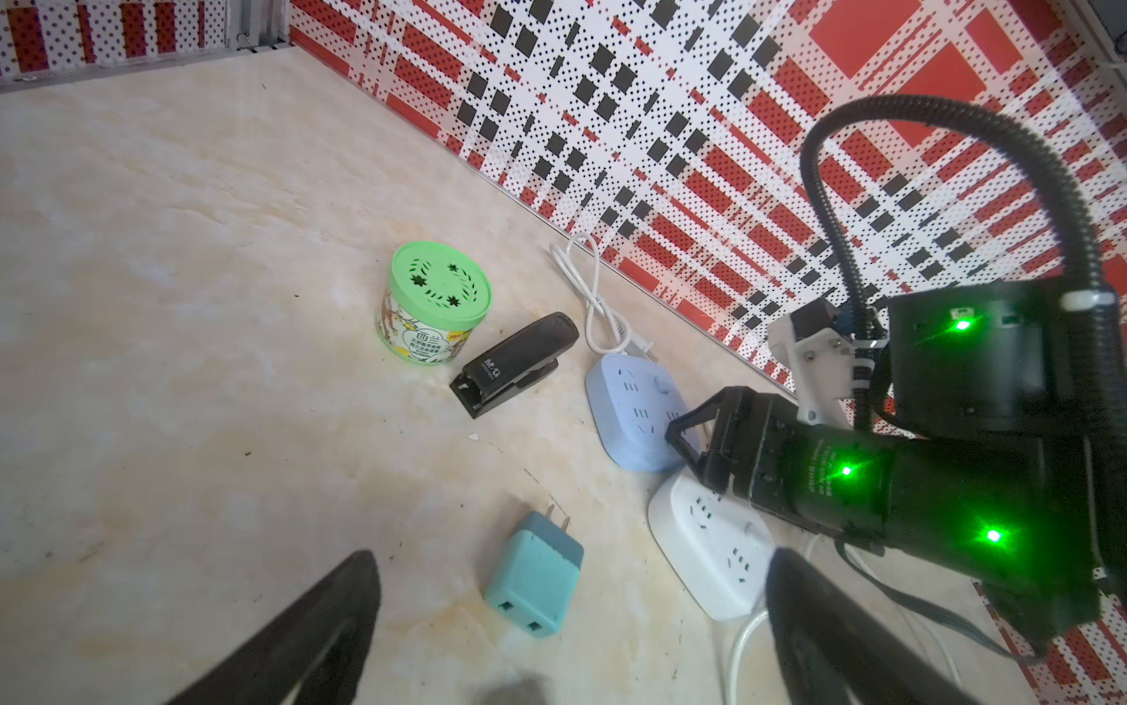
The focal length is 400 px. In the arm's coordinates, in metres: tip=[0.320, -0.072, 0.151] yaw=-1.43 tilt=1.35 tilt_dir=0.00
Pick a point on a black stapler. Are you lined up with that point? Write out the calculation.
Black stapler: pixel (515, 360)
Spot straight below the gripper: (396, 692)
Gap right in the image ~ 0.017 m
Gap up in the image ~ 0.166 m
Image right, in the arm's axes = (cos(yaw), sin(yaw)) = (cos(-1.43), sin(-1.43)) = (0.140, -0.990)
Image up, in the arm's axes = (-sin(yaw), cos(yaw)) = (0.990, 0.140)
Move = gap right * image right + gap up * image up = 0.017 * (0.140, -0.990) + 0.166 * (0.990, 0.140) = (0.167, 0.006) m
New position = tip + move = (0.320, -0.072) + (0.167, 0.006) = (0.487, -0.066) m
Distance to move = sqrt(0.167**2 + 0.006**2) = 0.167 m
Lined up (within 0.02 m)? 0.167 >= 0.02, so no
